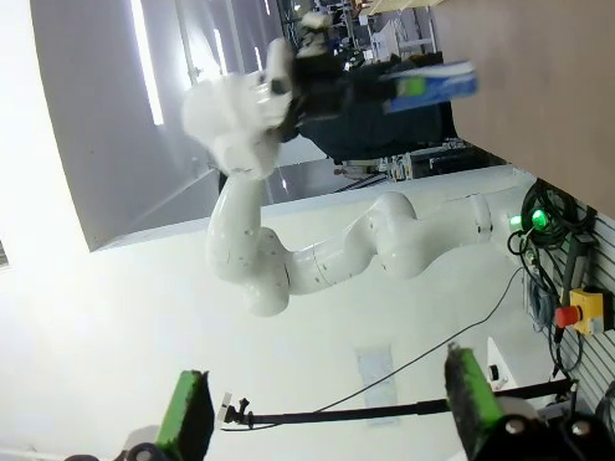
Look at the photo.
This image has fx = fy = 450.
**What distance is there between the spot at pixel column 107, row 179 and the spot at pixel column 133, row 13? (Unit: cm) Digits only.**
140.3

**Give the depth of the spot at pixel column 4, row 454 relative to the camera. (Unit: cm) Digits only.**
267.1

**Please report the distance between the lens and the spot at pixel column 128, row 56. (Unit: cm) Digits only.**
292.4

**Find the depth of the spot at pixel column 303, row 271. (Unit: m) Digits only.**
1.020

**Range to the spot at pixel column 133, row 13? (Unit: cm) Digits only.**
297.1

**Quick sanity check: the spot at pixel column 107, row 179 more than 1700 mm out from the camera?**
yes

